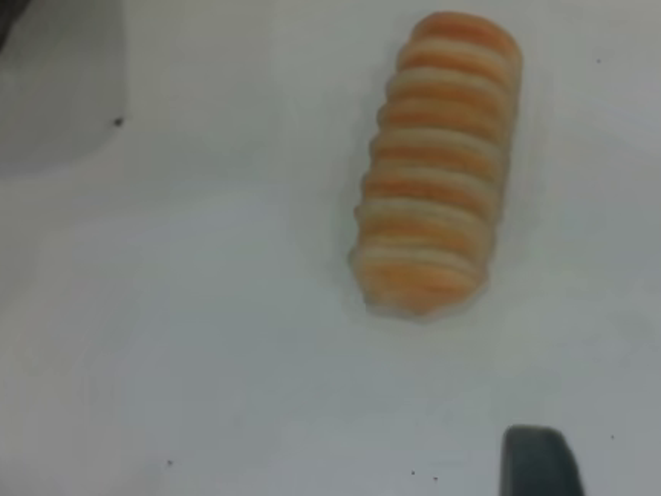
Estimate the camera's range to the point at column 508, row 322.
The point at column 508, row 322 has a depth from the camera of 0.419 metres.

What depth does the camera see the point at column 95, row 297 at?
Seen from the camera, the point at column 95, row 297 lies at a depth of 0.440 metres.

Which one is closer up, the point at column 418, row 446 or the point at column 17, row 186?
Comparing the point at column 418, row 446 and the point at column 17, row 186, the smaller distance from the camera belongs to the point at column 418, row 446.

The point at column 68, row 218 is less than 0.9 metres from camera, true? True or false?
true

How far into the scene is the point at column 227, row 435, counting from the camera?
The picture puts the point at column 227, row 435 at a depth of 0.412 metres.

Estimate how far from the lens the point at column 263, row 481 is.
The point at column 263, row 481 sits 0.403 metres from the camera.

